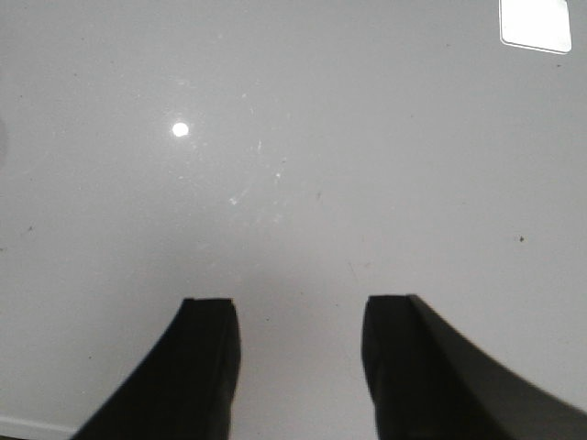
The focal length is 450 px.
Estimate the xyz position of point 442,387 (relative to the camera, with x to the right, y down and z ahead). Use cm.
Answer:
(2.7, 3.2, 8.1)

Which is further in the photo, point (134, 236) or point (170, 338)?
point (134, 236)

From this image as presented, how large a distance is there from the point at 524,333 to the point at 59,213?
32.8cm

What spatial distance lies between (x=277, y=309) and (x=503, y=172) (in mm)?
205

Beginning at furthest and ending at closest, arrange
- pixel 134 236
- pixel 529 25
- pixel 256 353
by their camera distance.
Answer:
pixel 529 25 > pixel 134 236 > pixel 256 353

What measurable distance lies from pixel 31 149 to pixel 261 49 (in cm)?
19.6

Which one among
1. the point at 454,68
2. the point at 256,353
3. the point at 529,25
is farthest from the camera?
the point at 529,25

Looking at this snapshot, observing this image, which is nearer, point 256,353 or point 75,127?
point 256,353

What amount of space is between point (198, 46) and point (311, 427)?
0.303m

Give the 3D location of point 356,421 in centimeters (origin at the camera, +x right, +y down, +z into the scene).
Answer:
(4.0, 13.0, 27.9)

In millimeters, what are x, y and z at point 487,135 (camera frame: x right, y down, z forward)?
(159, -60, 366)

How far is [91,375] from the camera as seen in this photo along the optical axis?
0.914 feet

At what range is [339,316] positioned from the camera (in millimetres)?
302

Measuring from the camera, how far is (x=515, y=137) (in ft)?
1.204

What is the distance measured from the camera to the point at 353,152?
1.154 ft

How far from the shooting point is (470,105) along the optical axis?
37.6 cm

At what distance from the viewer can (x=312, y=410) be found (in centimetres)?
27.9

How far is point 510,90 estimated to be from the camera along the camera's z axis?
385 millimetres

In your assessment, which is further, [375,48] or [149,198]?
[375,48]

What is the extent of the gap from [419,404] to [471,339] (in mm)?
250

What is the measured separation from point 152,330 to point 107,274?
0.162 ft

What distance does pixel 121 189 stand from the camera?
1.072 ft

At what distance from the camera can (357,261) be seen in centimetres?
31.8
